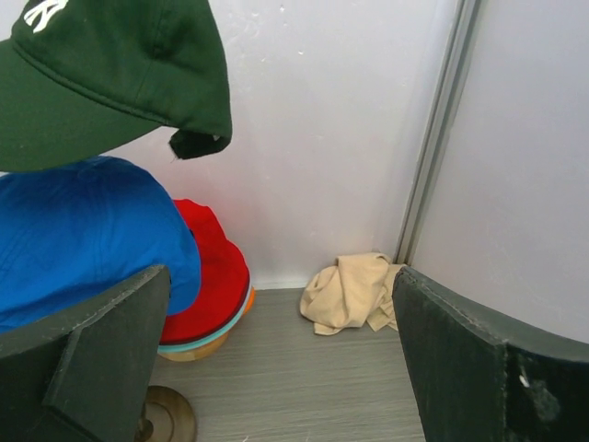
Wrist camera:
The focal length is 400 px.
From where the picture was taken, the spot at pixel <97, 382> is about 9.1 cm away.
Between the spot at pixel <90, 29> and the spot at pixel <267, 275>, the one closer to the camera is the spot at pixel <90, 29>.
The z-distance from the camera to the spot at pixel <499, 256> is 55.8 cm.
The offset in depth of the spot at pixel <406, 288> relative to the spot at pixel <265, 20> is -43.4 cm.
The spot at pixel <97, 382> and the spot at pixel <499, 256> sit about 57.2 cm from each other.
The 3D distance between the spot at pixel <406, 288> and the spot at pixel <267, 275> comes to 72.7 cm.
